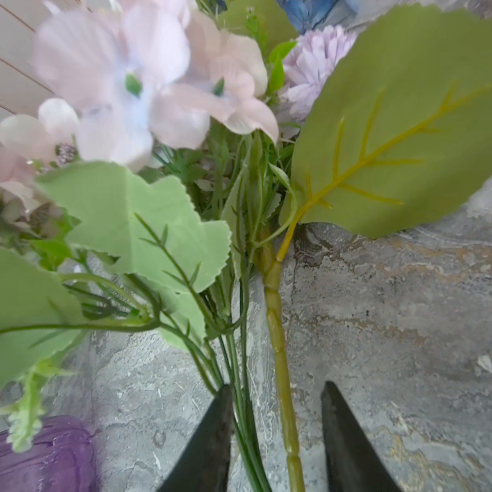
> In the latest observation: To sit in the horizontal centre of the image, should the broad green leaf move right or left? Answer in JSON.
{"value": "right"}
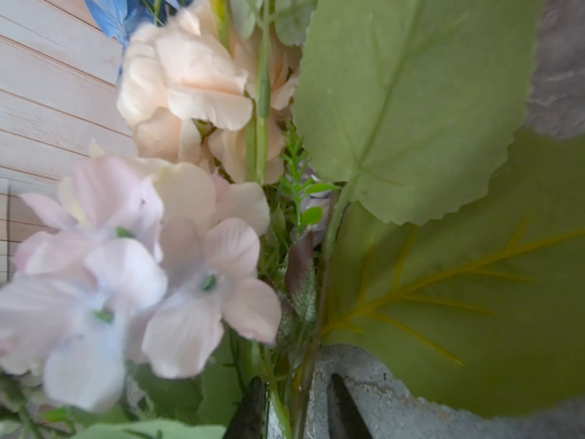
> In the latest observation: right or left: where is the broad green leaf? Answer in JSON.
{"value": "right"}
